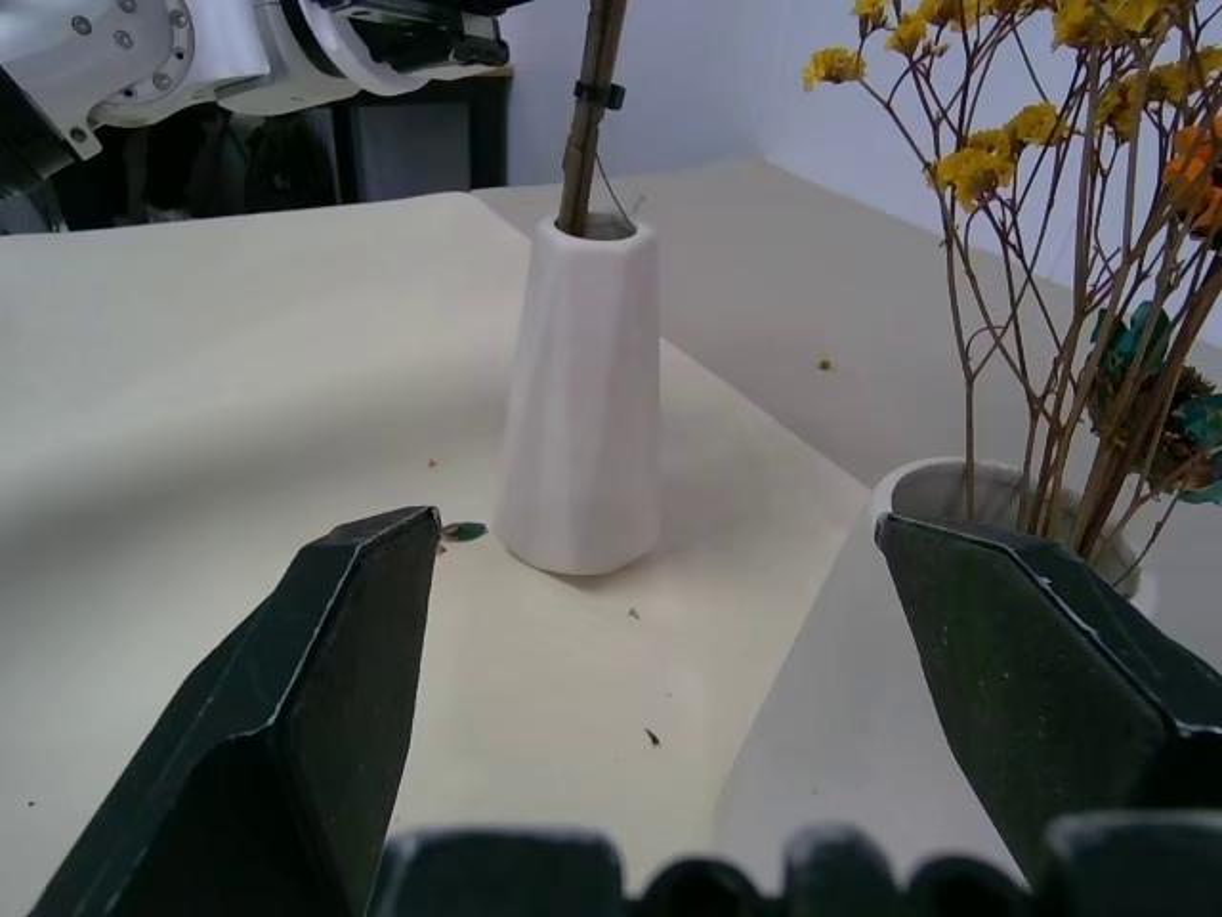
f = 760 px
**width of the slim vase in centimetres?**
6.2 cm

